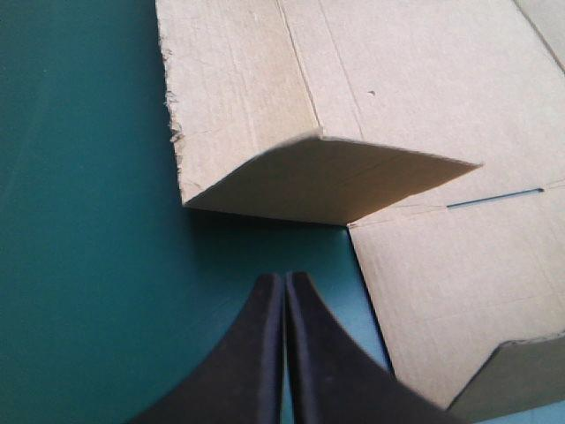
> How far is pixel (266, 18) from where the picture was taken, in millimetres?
I'd estimate 327 mm.
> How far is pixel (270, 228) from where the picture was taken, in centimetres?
The depth is 24.8 cm.
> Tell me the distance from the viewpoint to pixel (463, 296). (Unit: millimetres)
The depth is 228 mm.
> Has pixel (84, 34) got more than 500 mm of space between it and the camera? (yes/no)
No.
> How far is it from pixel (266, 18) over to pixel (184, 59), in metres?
0.102 m or so.
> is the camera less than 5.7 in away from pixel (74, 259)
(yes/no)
No.
